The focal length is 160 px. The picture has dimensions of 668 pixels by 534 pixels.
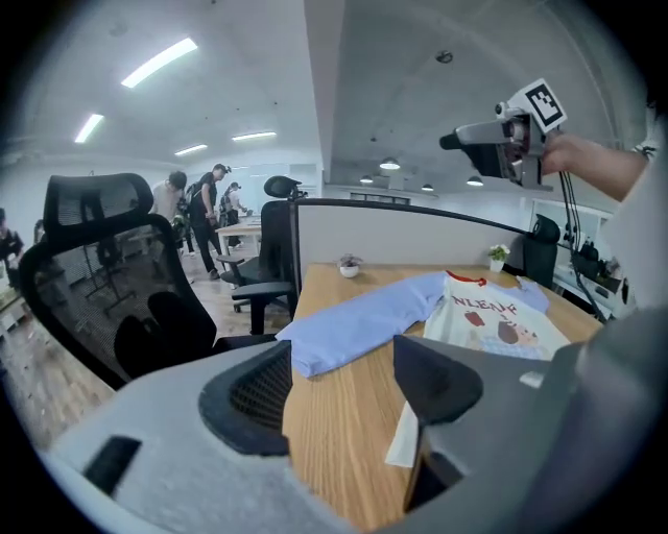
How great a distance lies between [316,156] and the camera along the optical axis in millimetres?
4218

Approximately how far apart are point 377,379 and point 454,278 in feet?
1.675

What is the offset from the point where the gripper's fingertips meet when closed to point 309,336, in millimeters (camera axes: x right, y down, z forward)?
(-61, 79, 161)

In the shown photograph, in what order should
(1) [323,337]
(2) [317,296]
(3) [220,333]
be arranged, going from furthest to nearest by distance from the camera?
(3) [220,333], (2) [317,296], (1) [323,337]

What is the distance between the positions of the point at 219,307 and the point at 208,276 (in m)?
0.963

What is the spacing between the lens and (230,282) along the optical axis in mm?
1132

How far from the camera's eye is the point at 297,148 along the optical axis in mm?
4050

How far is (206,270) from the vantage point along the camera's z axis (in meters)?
2.191

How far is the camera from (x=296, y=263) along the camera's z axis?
64.5 cm

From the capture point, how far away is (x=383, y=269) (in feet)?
2.000

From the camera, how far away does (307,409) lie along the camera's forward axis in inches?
6.03

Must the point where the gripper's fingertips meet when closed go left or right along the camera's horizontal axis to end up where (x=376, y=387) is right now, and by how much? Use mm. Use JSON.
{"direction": "right", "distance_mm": 45}

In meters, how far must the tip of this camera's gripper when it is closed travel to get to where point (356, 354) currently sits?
0.161

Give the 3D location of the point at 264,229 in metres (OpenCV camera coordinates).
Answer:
(-0.448, -0.209, 0.896)

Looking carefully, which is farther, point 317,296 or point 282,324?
point 282,324

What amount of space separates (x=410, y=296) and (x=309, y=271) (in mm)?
343

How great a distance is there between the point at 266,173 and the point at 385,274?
17.289ft

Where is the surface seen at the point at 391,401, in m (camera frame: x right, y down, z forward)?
(0.071, 0.182, 0.165)

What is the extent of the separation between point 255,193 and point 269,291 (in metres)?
5.121

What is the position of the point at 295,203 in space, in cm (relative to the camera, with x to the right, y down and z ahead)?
(-16.0, -22.8, 56.3)

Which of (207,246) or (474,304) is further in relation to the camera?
(207,246)

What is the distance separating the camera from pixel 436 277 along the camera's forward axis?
1.693 feet

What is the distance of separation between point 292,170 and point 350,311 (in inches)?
210.10

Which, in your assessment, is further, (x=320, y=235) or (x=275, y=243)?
(x=275, y=243)

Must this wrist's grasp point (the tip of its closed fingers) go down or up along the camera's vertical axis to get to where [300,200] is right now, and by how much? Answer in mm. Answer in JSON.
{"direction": "up", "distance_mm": 294}

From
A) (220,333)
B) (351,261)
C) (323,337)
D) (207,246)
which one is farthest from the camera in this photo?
(207,246)

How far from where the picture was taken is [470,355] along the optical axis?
0.047 metres
